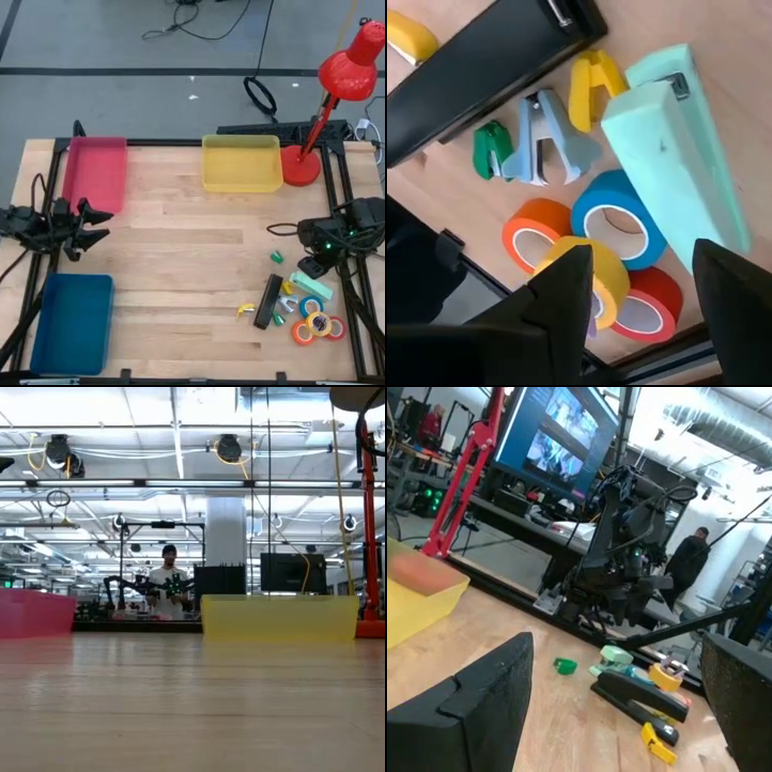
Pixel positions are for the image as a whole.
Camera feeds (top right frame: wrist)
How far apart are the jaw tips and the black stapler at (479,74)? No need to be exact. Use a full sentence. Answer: From the fingertips, the distance to the black stapler at (479,74) comes to 4in.
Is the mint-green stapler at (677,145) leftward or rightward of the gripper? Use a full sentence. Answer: The mint-green stapler at (677,145) is positioned to the gripper's right.
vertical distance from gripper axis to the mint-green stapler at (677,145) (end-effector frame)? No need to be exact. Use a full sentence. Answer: The TCP, moving up or down in the tool frame to center on the mint-green stapler at (677,145), needs to go 1in up.
